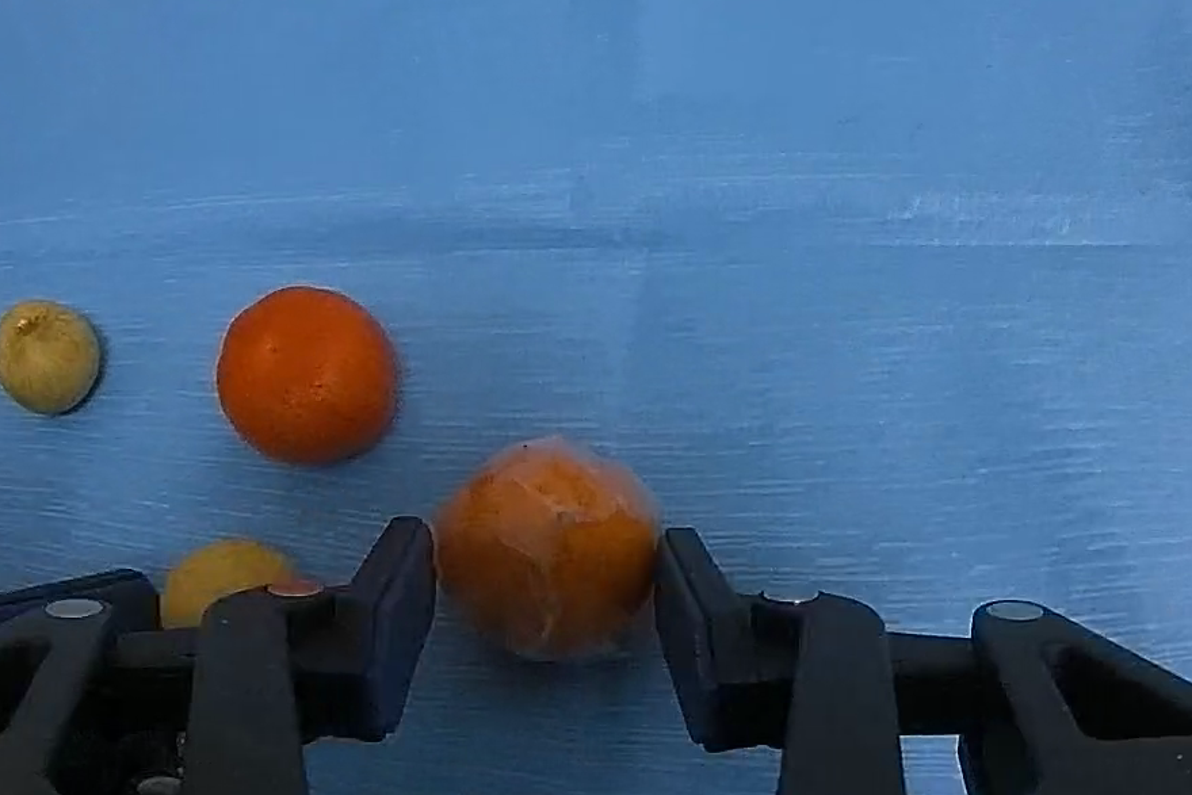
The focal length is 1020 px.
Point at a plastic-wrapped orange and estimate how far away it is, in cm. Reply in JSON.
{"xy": [550, 536], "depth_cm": 15.6}
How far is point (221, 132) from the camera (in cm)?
26.5
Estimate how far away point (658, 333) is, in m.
0.203
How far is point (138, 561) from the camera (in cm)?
20.3
